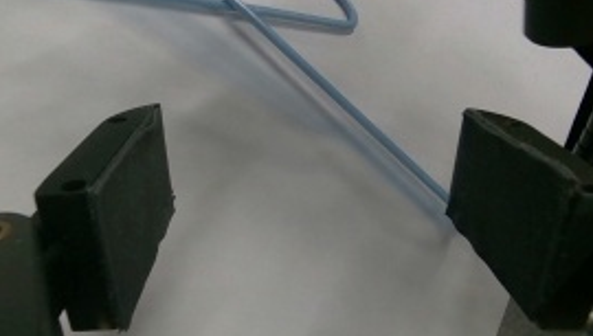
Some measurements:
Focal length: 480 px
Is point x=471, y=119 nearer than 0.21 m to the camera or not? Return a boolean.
True
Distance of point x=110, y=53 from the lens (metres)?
0.170 m.
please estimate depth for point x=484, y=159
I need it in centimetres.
10.6 cm.
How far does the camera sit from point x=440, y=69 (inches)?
10.7 in.
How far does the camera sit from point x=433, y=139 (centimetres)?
24.2 cm.
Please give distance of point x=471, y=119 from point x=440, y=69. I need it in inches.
6.8 in.
